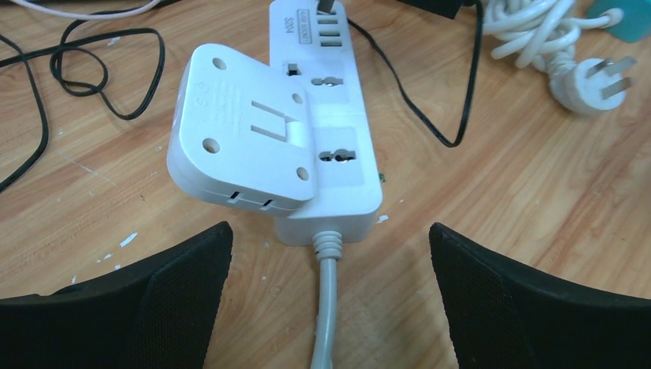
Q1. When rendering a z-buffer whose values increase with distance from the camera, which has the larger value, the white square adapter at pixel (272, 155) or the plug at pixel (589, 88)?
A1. The plug

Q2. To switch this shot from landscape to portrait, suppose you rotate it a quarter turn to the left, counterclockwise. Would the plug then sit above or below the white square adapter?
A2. Above

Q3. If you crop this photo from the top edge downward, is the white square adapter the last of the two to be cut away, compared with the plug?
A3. Yes

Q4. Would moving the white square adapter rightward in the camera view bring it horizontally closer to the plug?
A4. Yes

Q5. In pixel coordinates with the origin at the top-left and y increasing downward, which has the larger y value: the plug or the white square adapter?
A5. The white square adapter

